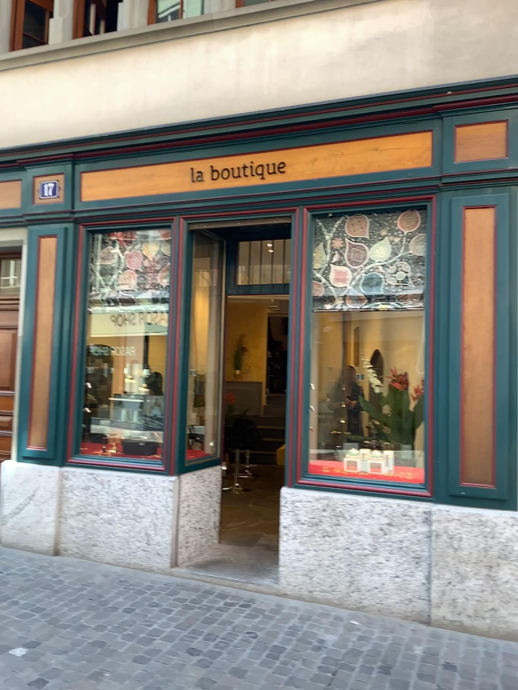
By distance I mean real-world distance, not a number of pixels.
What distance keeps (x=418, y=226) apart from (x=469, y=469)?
5.61 ft

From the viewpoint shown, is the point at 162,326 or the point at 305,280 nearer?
the point at 305,280

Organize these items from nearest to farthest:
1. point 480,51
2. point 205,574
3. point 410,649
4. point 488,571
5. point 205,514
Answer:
point 410,649
point 488,571
point 480,51
point 205,574
point 205,514

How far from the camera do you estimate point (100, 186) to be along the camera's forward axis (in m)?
4.90

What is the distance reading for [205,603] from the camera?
388 cm

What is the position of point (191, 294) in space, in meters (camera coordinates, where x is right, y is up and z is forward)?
(-0.57, 0.41, 4.78)

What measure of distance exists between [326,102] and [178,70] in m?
1.37

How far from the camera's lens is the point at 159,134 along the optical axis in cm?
466

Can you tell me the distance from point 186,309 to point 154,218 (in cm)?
82

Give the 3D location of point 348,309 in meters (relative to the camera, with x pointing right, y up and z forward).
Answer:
(0.66, 0.25, 4.36)

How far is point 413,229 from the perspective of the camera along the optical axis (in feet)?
13.6

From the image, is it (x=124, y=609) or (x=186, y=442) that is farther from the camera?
(x=186, y=442)

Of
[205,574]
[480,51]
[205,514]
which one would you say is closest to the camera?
[480,51]

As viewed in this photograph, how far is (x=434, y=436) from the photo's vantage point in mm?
3863

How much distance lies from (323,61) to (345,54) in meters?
0.17

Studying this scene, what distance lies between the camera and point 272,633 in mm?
3508

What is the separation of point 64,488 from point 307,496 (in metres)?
2.11

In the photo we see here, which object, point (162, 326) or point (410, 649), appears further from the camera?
point (162, 326)

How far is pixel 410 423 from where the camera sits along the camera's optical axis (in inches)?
197

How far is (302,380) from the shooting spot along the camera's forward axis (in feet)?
14.0

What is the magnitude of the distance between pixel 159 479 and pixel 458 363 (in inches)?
96.9

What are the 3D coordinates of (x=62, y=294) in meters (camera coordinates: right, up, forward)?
(-1.71, 0.43, 4.98)

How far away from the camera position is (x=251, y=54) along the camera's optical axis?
14.9ft
